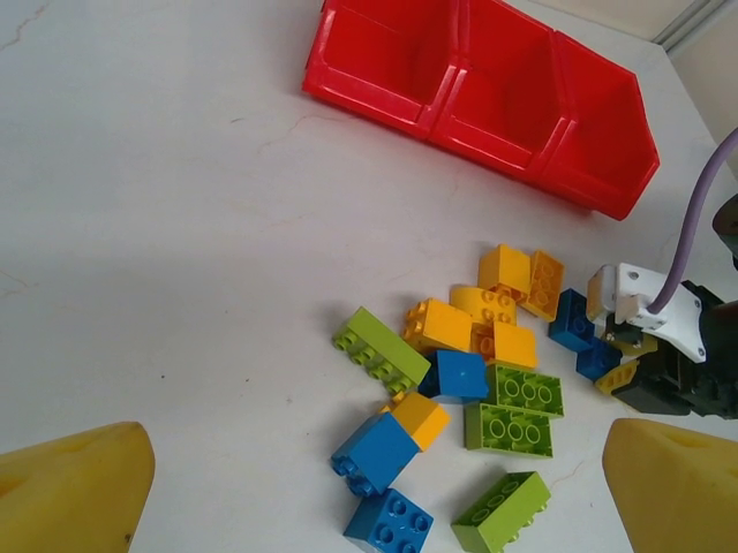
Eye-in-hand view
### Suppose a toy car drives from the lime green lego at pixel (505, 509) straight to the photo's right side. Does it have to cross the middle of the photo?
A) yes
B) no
B) no

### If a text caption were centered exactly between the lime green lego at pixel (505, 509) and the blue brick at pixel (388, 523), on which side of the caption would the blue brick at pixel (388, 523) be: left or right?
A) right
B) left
B) left

